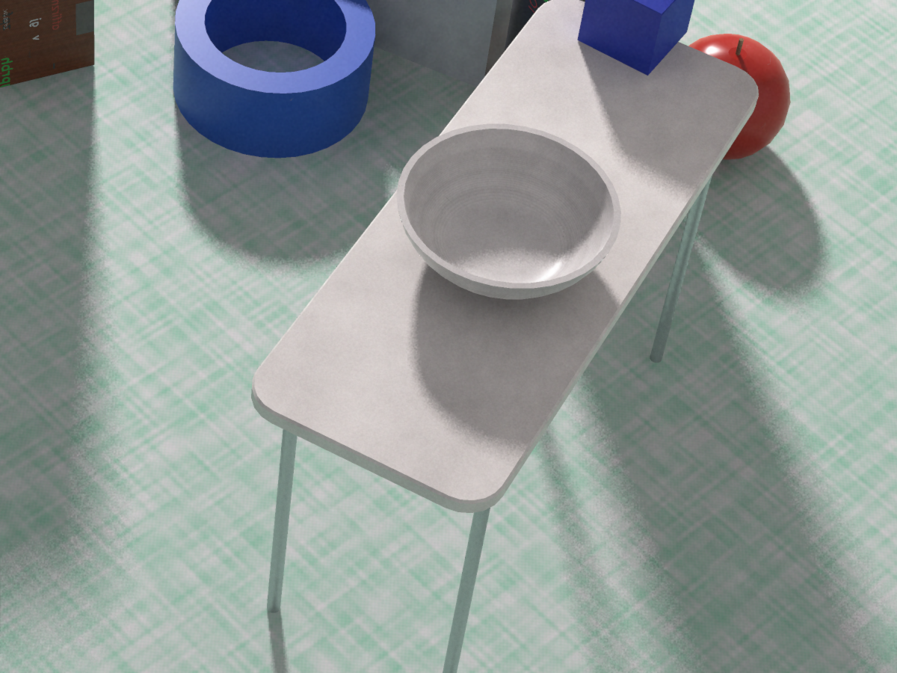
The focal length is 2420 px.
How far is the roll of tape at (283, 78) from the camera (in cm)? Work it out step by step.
Actual span: about 10.5 cm
Endpoints: (173, 78), (370, 78)
Span in the image = 370 - 173 = 197 px
Depth = focal length * actual span / span in the image = 2420 * 10.5 / 197 = 129.0 cm
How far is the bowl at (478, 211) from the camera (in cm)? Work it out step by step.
Actual span: about 9.3 cm
Endpoints: (398, 211), (620, 211)
Span in the image = 620 - 398 = 222 px
Depth = focal length * actual span / span in the image = 2420 * 9.3 / 222 = 101.4 cm
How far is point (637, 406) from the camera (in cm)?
121.2
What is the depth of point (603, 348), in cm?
123.5
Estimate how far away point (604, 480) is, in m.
1.18
